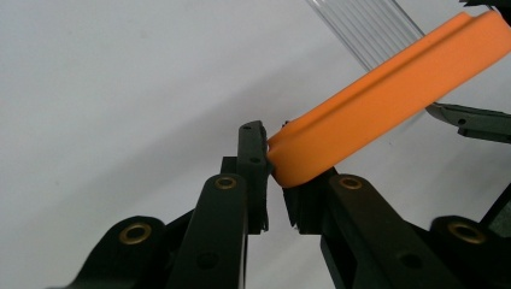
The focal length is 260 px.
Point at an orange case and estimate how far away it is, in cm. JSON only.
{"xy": [316, 141], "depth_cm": 8.9}
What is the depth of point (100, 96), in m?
0.23
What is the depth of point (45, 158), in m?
0.21
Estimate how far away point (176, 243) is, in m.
0.07
